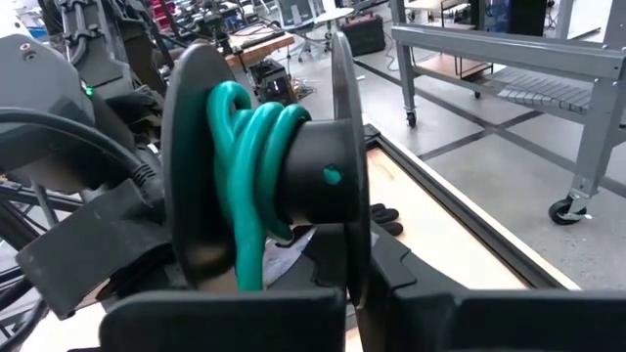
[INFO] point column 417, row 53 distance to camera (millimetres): 2142
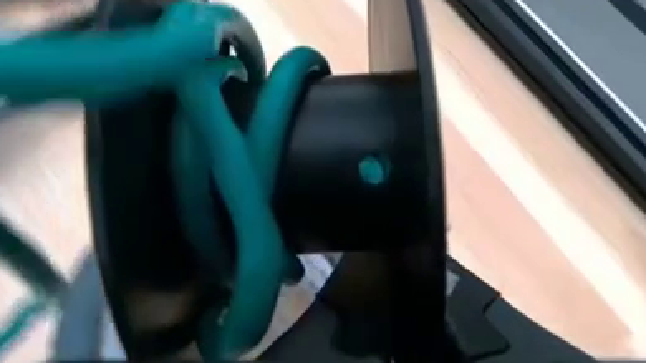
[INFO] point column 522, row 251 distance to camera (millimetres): 262
